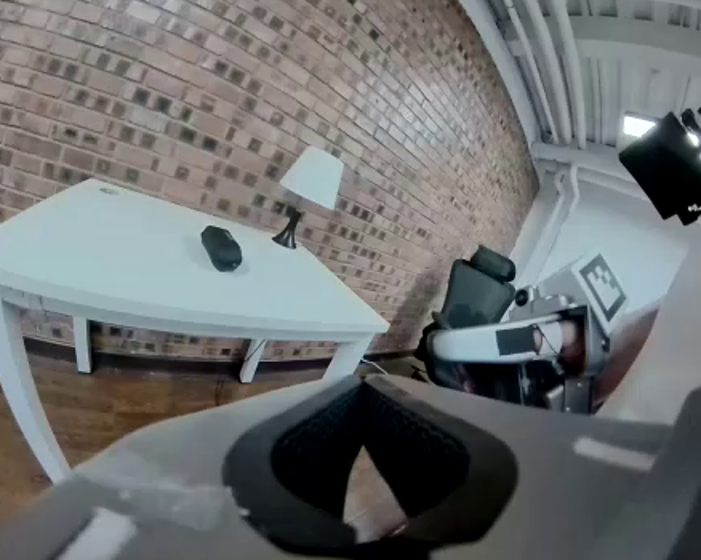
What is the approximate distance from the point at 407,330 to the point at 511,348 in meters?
1.84

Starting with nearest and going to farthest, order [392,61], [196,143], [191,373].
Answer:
[196,143], [392,61], [191,373]

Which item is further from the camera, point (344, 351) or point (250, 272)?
point (344, 351)

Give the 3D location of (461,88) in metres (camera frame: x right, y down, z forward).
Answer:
(0.652, -1.097, 1.071)

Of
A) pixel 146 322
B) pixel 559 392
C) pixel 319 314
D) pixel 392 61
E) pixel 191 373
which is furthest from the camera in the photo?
pixel 191 373

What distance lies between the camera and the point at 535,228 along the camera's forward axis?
2364 millimetres

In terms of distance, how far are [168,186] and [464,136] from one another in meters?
1.57

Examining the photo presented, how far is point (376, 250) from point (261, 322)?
38.95 inches

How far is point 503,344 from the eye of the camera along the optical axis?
0.15m

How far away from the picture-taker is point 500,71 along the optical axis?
115.7cm

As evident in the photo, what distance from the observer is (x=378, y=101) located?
87.8 cm

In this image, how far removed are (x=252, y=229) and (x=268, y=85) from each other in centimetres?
51.8

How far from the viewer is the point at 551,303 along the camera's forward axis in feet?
0.53

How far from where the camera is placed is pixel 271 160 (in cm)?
78.8

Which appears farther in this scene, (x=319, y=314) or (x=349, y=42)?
(x=349, y=42)

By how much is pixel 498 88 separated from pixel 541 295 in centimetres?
191.9

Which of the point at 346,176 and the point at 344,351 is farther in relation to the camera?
the point at 346,176

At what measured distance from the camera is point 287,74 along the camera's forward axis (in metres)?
0.65

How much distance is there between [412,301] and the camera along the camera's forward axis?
1754 millimetres

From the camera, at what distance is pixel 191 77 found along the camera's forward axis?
510mm

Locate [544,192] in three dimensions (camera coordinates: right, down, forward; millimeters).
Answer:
(2325, -991, 2290)

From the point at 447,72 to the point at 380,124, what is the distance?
0.57 meters

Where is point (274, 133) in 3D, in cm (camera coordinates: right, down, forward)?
(-27.4, -51.7, 74.4)
